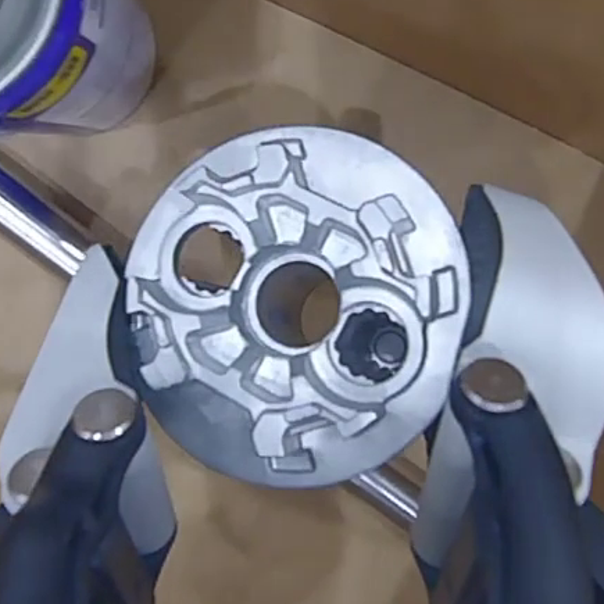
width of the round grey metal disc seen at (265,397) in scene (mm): 54
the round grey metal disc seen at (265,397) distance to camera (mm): 101
